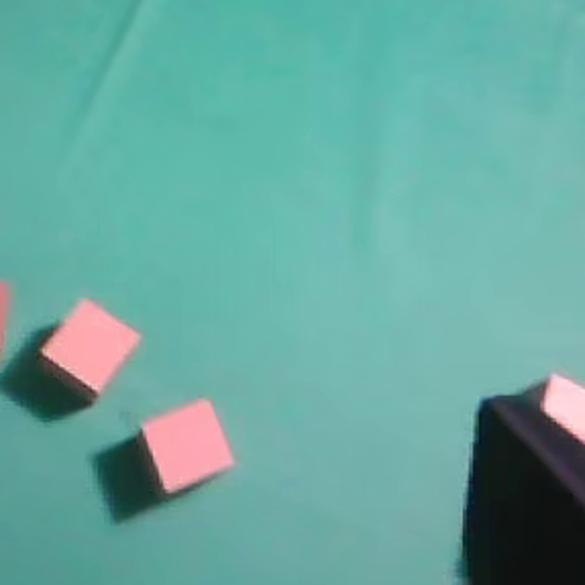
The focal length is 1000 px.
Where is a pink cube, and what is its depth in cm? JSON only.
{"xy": [188, 445], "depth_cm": 40.2}
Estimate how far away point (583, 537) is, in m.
0.089
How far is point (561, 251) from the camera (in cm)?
49.0
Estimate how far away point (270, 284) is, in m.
0.464
